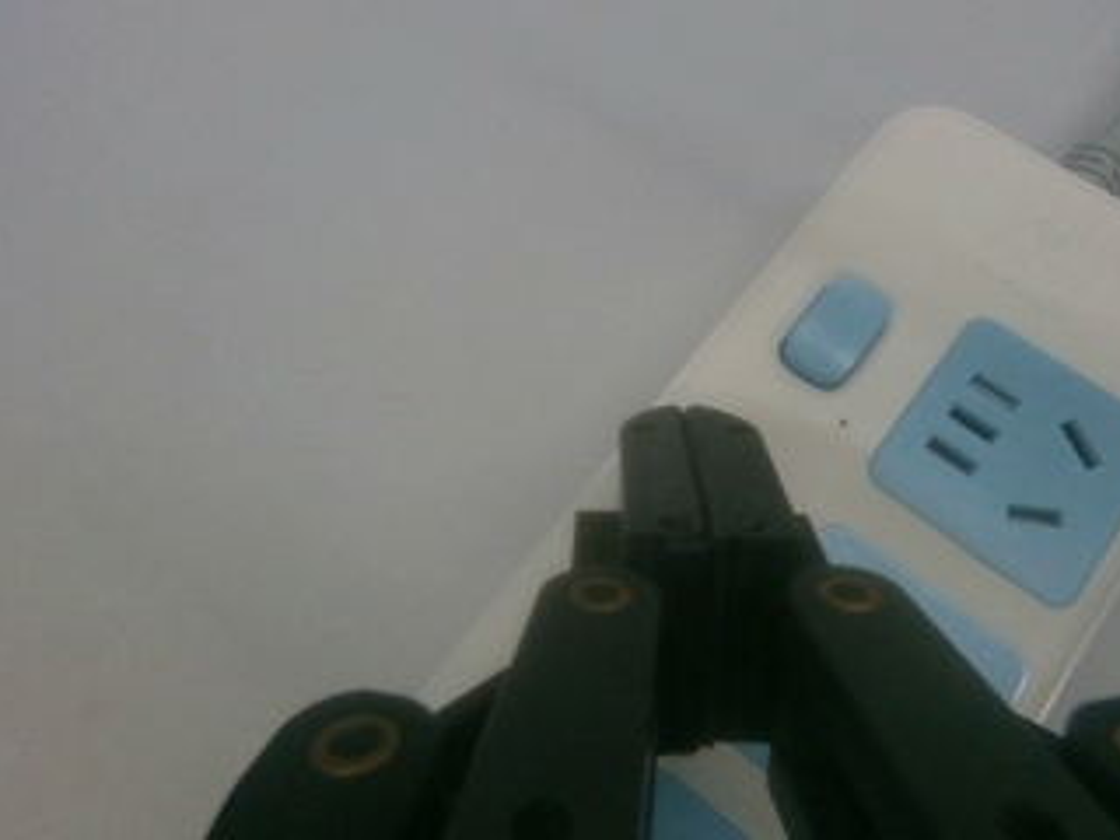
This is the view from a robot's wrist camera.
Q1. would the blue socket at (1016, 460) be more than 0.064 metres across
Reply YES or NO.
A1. NO

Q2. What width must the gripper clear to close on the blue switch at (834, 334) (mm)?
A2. 12 millimetres wide.

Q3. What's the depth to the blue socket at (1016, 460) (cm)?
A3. Estimated at 11.4 centimetres.

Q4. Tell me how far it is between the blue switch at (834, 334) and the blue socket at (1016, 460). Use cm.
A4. Roughly 3.3 centimetres.

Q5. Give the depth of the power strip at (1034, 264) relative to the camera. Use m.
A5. The depth is 0.124 metres.

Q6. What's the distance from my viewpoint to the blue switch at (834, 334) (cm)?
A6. Depth: 12.0 centimetres.

